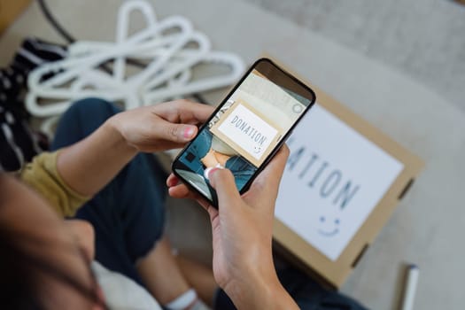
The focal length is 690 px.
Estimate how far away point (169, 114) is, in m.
0.682
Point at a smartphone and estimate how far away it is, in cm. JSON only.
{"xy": [244, 127], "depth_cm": 65.6}
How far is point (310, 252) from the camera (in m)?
0.877
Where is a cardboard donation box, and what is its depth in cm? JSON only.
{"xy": [337, 189], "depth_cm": 89.2}
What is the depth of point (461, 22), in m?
1.071
